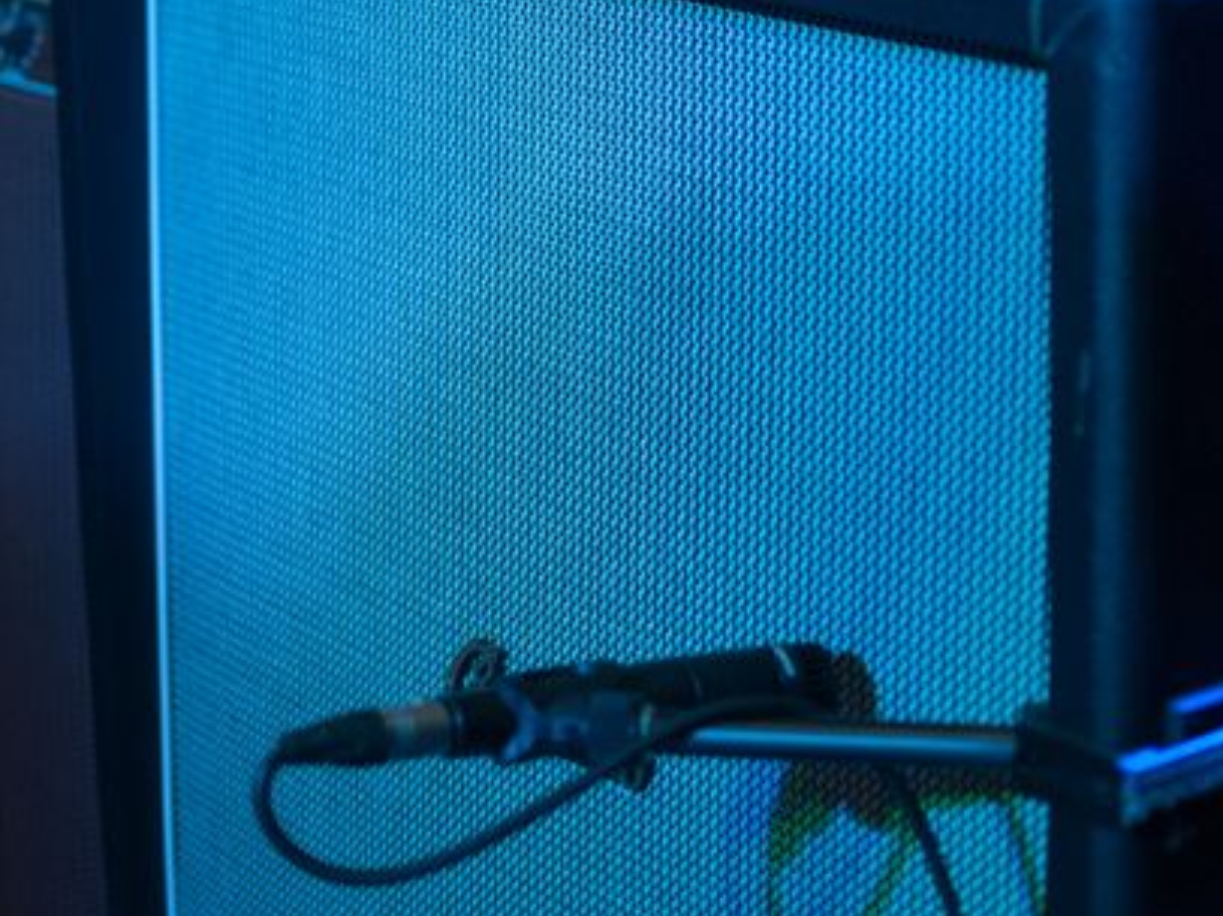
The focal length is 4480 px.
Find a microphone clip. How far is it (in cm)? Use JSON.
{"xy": [561, 715], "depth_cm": 197.5}
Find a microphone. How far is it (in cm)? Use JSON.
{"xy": [588, 706], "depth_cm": 197.2}
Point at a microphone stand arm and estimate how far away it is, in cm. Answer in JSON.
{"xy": [1013, 757], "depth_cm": 188.3}
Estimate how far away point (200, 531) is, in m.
2.492
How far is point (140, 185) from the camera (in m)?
2.514
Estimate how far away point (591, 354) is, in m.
2.148
